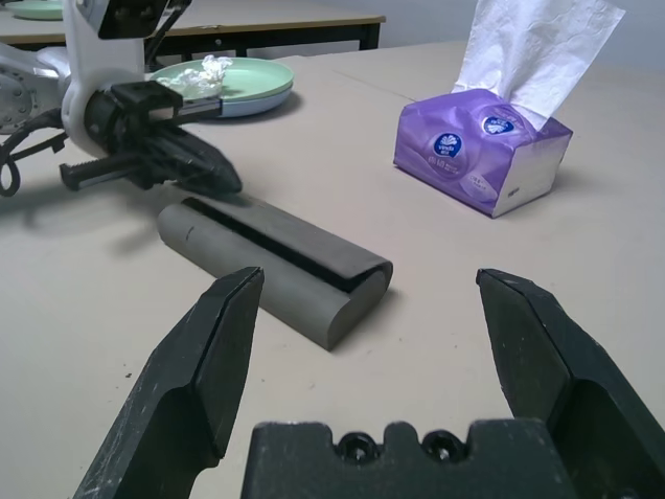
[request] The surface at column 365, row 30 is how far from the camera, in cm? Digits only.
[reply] 139.3
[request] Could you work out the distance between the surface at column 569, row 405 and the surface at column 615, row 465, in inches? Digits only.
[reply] 0.5
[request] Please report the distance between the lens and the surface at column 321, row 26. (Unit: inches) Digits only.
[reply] 50.7
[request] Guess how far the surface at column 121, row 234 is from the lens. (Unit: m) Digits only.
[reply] 0.295
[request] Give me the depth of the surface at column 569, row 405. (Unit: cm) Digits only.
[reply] 8.0
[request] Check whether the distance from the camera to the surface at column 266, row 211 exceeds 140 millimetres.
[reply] Yep.
